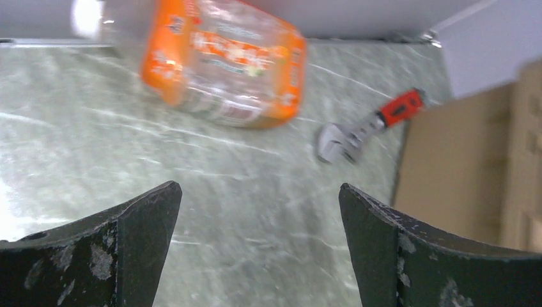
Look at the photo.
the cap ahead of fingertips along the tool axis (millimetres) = 126
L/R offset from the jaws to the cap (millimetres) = 129 left
